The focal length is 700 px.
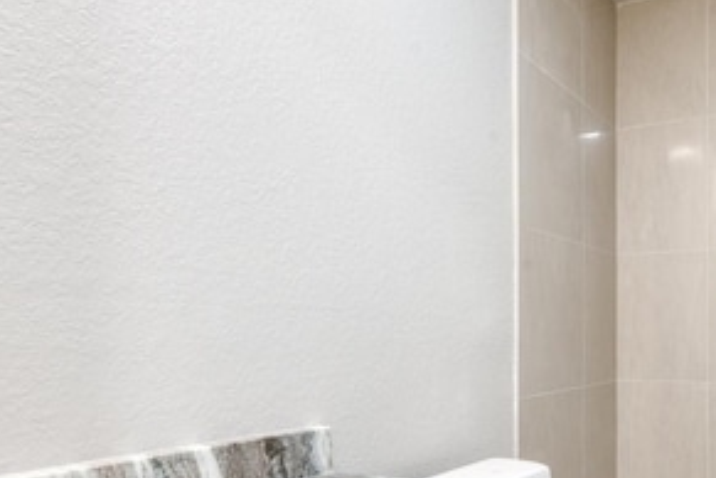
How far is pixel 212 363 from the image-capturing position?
4.06ft

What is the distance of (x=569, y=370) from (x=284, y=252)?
55.1 inches

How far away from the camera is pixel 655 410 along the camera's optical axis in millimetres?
2655

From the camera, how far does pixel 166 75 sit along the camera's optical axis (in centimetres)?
122

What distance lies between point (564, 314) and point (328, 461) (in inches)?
49.6

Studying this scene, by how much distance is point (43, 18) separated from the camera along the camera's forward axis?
1079mm

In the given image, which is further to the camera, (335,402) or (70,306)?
(335,402)

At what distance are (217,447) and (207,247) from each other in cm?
33

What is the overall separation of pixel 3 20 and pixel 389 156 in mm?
798

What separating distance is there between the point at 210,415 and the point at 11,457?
0.31m

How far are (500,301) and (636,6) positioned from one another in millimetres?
1676

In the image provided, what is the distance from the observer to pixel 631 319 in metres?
2.76

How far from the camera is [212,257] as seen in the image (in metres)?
1.25

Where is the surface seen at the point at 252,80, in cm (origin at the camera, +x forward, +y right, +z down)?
(136, -17, -28)

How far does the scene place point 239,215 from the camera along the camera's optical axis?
1.30m

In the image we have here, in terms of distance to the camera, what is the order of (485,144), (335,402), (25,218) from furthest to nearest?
(485,144) > (335,402) > (25,218)

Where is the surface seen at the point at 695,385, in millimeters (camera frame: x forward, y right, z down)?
(2565, 1355, 586)

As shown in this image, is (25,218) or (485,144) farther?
(485,144)

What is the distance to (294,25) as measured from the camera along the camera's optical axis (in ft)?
4.75

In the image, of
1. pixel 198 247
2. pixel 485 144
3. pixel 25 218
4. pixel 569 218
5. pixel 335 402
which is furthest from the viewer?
pixel 569 218

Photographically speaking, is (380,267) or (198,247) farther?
(380,267)

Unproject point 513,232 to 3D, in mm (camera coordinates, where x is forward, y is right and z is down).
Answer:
(2085, 475, -18)

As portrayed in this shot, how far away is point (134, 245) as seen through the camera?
115cm
